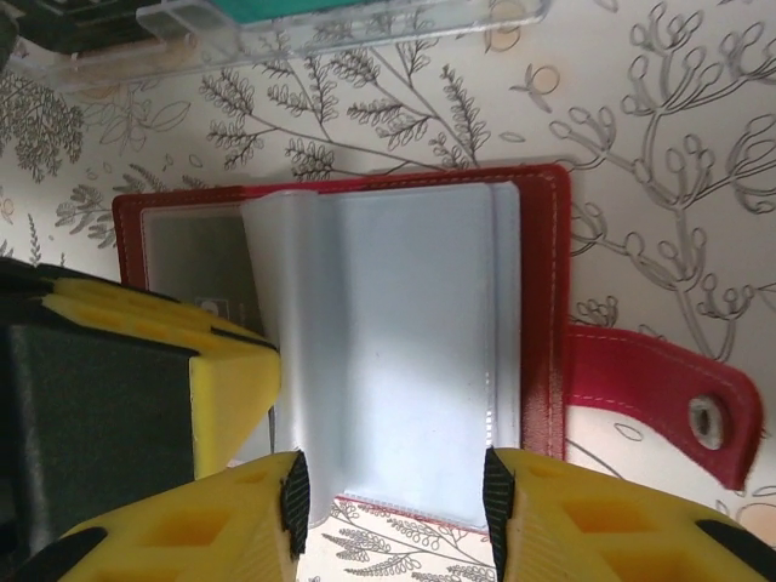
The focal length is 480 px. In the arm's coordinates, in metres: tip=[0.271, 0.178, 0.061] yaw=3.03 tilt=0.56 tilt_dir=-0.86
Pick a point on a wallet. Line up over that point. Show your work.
Wallet: at (701, 403)
Going straight down, the gripper lands at: (459, 407)
Offset right in the picture: about 0.054 m
Offset up in the picture: about 0.013 m
Picture right, in the arm's axes = (cos(yaw), sin(yaw)) = (cos(3.03), sin(3.03)) = (-0.994, 0.111)
Picture up, in the arm's axes = (-sin(yaw), cos(yaw)) = (-0.111, -0.994)
Move = offset right * picture right + offset up * picture up = 0.054 * (-0.994, 0.111) + 0.013 * (-0.111, -0.994) = (-0.055, -0.007) m
Target = tip + move = (0.271, 0.178) + (-0.055, -0.007) = (0.216, 0.171) m
Distance to move = sqrt((-0.055)^2 + (-0.007)^2) = 0.055 m
Lined up before the move (within 0.02 m)? 0.055 >= 0.02, so no
